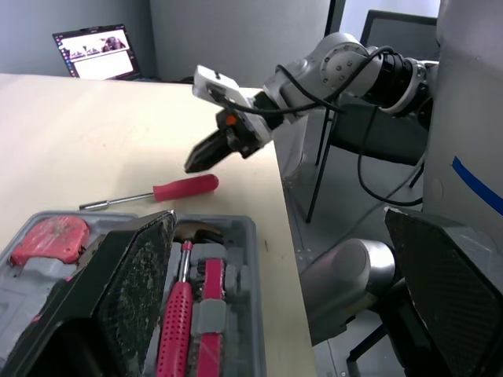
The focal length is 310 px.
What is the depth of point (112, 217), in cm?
34.3
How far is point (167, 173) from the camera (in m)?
0.440
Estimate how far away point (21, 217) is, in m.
0.355
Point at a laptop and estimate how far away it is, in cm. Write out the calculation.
Position in the image: (97, 43)
Opposite edges: (62, 58), (131, 49)
Apparent span = √((131 - 62)² + (58 - 49)²) = 70 px
Physical span ≈ 24.9 cm
Depth = focal length · physical span / apparent span = 310 · 24.9 / 70 = 110.3 cm
